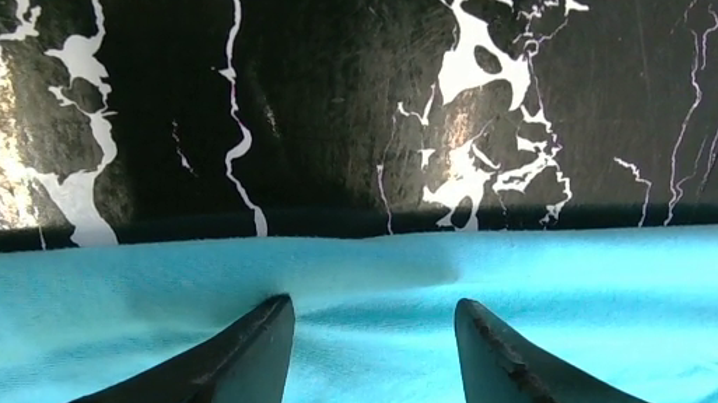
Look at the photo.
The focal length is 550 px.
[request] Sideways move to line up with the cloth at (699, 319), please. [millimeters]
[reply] right by 122 mm
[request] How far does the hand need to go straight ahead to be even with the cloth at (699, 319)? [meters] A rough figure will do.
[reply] 0.03 m
